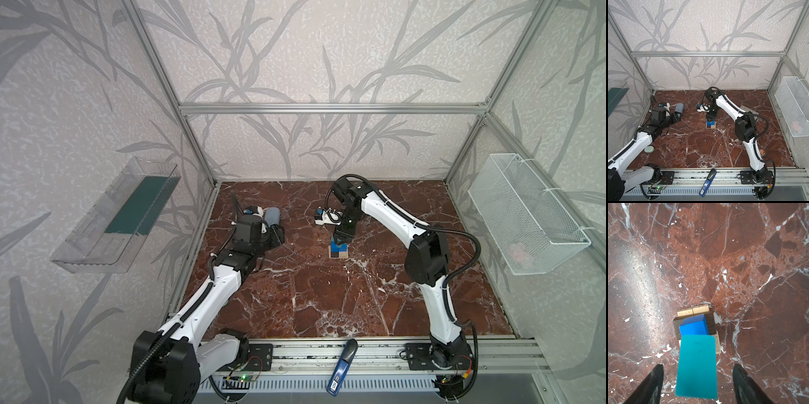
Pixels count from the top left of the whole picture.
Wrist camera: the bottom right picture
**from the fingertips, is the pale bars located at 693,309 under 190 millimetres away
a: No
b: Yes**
b

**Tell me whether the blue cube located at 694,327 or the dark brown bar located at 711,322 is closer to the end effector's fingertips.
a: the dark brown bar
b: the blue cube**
b

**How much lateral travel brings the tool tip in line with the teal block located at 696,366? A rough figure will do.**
Right: 1 millimetre

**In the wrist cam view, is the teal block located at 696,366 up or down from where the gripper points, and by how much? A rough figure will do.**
Up: 8 millimetres

